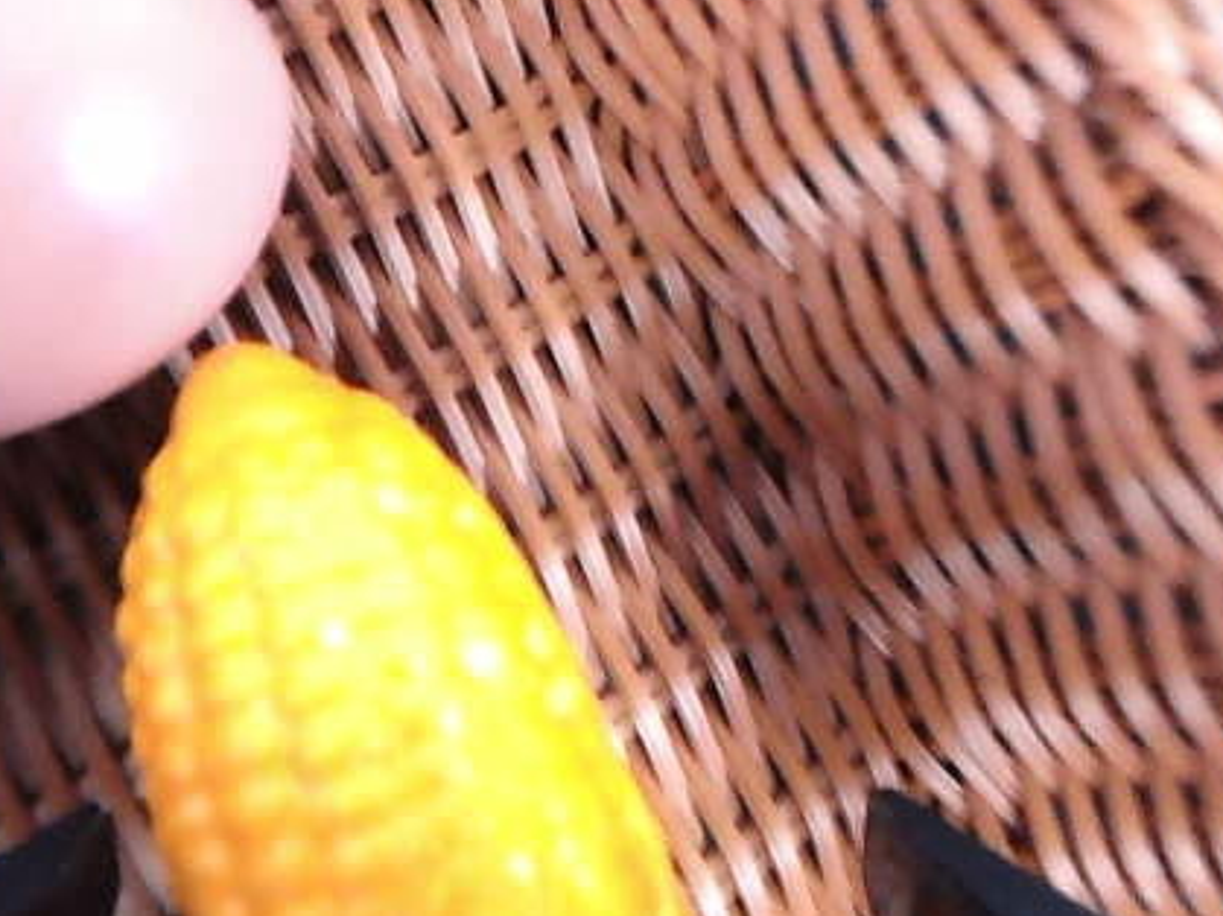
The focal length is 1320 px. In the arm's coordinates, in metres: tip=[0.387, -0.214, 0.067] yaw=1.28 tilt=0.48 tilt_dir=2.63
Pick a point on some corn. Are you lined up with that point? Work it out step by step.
Corn: at (418, 809)
Spot straight below the gripper: (505, 833)
Offset right in the picture ≈ -0.008 m
Offset up in the picture ≈ 0.004 m
Picture right, in the arm's axes = (cos(yaw), sin(yaw)) = (cos(1.28), sin(1.28)) = (0.287, 0.958)
Picture up, in the arm's axes = (-sin(yaw), cos(yaw)) = (-0.958, 0.287)
Move = offset right × picture right + offset up × picture up = -0.008 × (0.287, 0.958) + 0.004 × (-0.958, 0.287) = (-0.006, -0.007) m
New position = tip + move = (0.387, -0.214) + (-0.006, -0.007) = (0.381, -0.221) m
Distance to move = √((-0.006)² + (-0.007)²) = 0.009 m
Lined up (within 0.02 m)? 0.009 < 0.02, so yes
